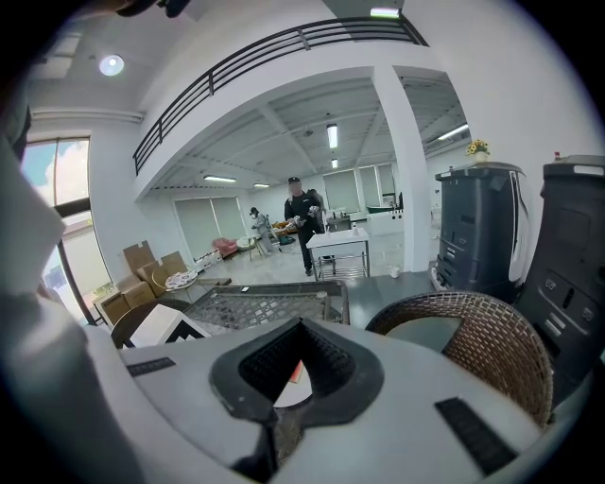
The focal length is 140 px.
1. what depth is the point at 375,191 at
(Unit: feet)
16.4 ft
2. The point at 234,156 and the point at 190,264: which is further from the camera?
the point at 190,264
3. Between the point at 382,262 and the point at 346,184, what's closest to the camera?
the point at 382,262
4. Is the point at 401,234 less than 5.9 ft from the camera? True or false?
false
